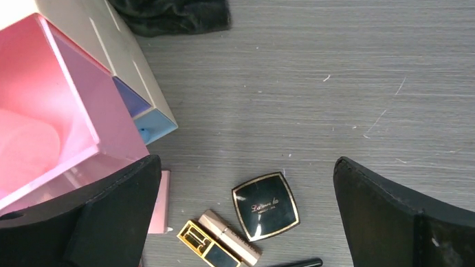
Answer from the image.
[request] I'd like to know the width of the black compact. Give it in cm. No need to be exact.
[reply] Approximately 7 cm.
